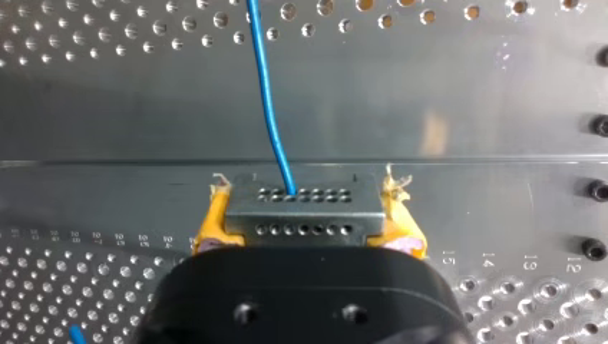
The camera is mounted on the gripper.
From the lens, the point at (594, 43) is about 7.5 inches away.
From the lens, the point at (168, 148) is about 10.7 inches away.
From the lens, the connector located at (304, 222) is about 4.6 inches away.
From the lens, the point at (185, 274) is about 3.2 inches away.
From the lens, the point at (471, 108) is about 8.4 inches away.
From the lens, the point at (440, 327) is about 2.8 inches away.
